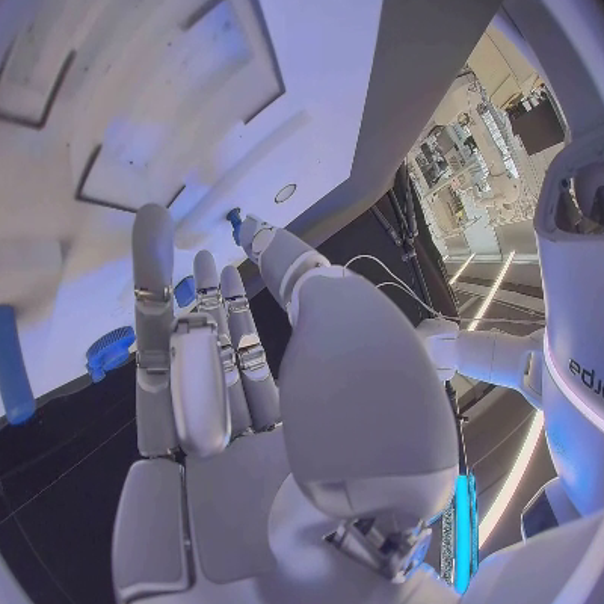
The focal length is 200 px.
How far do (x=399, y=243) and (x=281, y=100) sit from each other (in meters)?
0.684

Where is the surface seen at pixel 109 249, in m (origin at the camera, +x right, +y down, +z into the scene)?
(-0.105, -0.024, 0.079)

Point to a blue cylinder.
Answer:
(8, 361)

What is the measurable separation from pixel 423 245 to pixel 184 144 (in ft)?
5.259

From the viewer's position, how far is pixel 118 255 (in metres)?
0.089

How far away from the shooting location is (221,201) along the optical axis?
0.396ft

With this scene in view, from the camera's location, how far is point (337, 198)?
30.8cm

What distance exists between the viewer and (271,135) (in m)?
0.098

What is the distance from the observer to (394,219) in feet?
2.248

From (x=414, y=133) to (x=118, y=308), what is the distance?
0.390 meters

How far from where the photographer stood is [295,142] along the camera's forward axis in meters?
0.118

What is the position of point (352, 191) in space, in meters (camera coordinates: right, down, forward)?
(0.087, -0.151, 0.322)

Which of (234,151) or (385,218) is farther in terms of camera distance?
(385,218)

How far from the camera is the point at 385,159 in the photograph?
0.271 metres

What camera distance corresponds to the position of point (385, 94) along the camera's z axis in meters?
0.119

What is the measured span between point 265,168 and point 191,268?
0.102m

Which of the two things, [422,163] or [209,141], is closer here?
[209,141]

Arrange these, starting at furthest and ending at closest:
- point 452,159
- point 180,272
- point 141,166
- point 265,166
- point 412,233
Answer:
point 452,159, point 412,233, point 180,272, point 265,166, point 141,166
